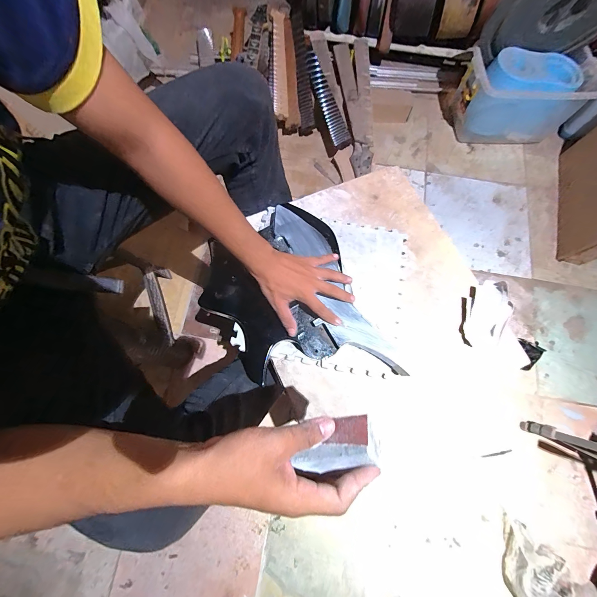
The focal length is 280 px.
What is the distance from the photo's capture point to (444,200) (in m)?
1.098

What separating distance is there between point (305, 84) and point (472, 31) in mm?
656

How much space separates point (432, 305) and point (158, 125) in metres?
0.532

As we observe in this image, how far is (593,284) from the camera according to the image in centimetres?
99.4

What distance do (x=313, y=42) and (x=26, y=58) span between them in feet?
4.492

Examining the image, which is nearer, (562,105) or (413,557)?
(413,557)

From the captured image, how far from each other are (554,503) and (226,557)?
952 mm

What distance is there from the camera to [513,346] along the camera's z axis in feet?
1.811

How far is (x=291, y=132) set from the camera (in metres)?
1.130

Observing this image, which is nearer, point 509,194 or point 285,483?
point 285,483

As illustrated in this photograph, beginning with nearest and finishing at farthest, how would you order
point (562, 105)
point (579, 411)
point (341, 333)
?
point (341, 333) → point (579, 411) → point (562, 105)

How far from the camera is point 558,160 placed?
1.120 metres

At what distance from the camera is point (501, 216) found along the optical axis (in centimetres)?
107.6

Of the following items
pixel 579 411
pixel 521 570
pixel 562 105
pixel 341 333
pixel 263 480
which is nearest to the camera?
pixel 263 480

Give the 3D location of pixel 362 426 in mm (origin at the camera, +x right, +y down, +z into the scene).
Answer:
(59, 117, 260)

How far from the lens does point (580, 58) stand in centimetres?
101.6

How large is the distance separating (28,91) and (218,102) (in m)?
0.241

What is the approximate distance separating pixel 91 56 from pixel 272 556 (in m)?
1.066

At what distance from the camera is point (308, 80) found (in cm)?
112.3

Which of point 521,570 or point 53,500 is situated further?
point 521,570

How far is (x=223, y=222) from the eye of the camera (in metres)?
0.390

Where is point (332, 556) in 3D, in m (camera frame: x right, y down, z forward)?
(0.091, 0.686, 0.753)

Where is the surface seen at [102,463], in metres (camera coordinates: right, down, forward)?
(-0.162, 0.137, 0.235)
